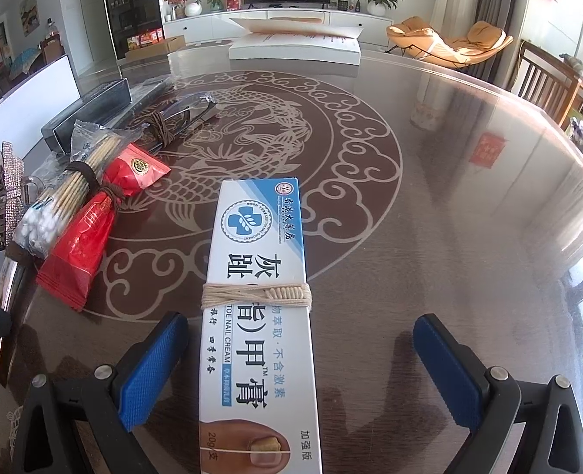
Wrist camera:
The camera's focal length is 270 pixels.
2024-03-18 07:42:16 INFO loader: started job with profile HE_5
distance from the surface at (317, 268) to the surface at (309, 438)?
Answer:
8.0cm.
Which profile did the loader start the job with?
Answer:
The loader started the job with profile HE_5.
Do you think the blue-and-white nail-cream carton at (260, 359) or the surface at (164, 130) is closer to the camera?
Answer:
The blue-and-white nail-cream carton at (260, 359).
Which one is less deep in the scene, the surface at (266, 108) or the surface at (445, 200)?
Answer:
The surface at (445, 200).
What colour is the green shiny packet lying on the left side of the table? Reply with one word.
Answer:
Red
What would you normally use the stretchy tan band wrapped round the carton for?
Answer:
Holding things together
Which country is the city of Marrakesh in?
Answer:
Marrakesh is in Morocco.
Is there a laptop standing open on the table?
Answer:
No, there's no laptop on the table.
Is the surface at (458, 235) more than 10cm from where the picture was taken? (yes/no)
Answer:
Yes.
